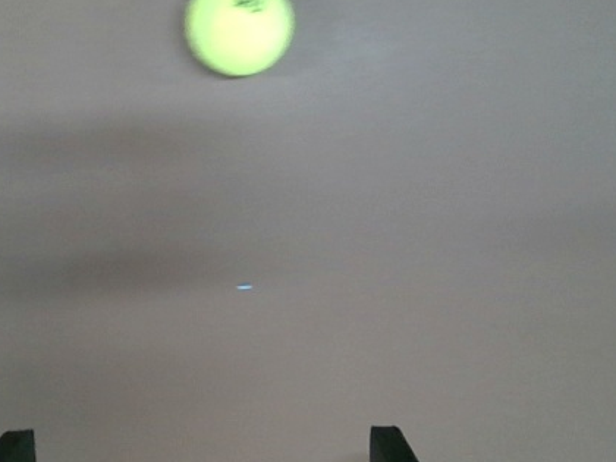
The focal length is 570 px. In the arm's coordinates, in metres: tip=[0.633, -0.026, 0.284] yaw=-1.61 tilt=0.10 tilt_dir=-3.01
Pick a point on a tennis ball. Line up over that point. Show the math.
Tennis ball: pixel (239, 13)
Going straight down, the gripper lands at: (216, 226)
Offset right in the image ≈ 0.018 m
Offset up in the image ≈ 0.149 m
Image right, in the arm's axes = (cos(yaw), sin(yaw)) = (cos(-1.61), sin(-1.61)) = (-0.039, -0.999)
Image up, in the arm's axes = (-sin(yaw), cos(yaw)) = (0.999, -0.039)
Move = offset right * image right + offset up * image up = 0.018 * (-0.039, -0.999) + 0.149 * (0.999, -0.039) = (0.148, -0.024) m
Goal = tip + move = (0.633, -0.026) + (0.148, -0.024) = (0.781, -0.050) m
Distance to move = sqrt(0.148^2 + (-0.024)^2) = 0.150 m
Lined up before moving (within 0.02 m)? 0.150 >= 0.02, so no
